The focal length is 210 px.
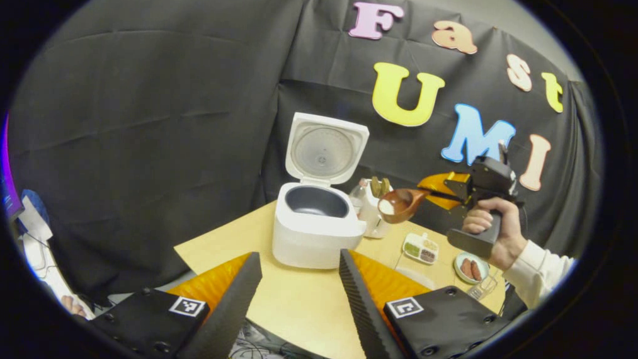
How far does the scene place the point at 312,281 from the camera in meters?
0.518

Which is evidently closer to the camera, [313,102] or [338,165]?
[338,165]

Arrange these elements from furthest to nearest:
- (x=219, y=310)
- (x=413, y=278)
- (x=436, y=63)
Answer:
1. (x=436, y=63)
2. (x=413, y=278)
3. (x=219, y=310)

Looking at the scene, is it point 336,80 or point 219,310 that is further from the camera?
point 336,80

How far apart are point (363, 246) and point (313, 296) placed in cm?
31.9

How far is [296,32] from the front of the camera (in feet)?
3.071

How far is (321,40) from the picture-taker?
2.972 feet

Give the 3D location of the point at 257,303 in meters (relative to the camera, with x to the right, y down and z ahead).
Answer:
(-0.146, 0.365, 0.406)

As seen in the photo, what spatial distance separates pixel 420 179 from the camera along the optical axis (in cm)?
93.8

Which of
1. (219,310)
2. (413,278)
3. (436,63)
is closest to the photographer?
(219,310)

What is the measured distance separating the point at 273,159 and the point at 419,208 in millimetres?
939

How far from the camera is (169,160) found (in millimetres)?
691

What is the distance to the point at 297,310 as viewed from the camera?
0.413 m

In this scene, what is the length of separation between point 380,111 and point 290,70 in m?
0.609

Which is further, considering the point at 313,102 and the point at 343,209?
the point at 313,102

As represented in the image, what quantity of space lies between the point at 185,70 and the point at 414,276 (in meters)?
1.251

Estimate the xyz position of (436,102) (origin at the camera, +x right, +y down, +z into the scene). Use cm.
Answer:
(57.0, -40.0, 76.7)

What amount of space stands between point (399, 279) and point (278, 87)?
1.232 meters

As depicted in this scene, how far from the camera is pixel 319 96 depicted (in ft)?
3.365

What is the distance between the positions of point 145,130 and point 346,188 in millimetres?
1053

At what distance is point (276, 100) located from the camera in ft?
3.659

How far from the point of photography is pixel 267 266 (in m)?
0.536

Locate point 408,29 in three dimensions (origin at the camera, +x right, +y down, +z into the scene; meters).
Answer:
(0.504, -0.875, 0.689)
